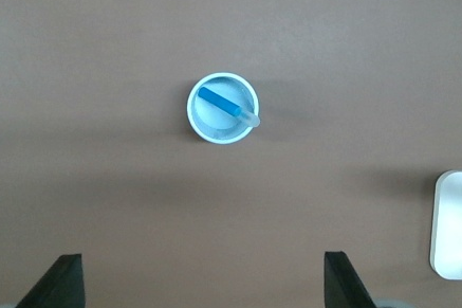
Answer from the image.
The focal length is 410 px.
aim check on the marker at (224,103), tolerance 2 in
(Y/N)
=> Y
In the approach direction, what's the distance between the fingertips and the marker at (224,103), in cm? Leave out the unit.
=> 42.3
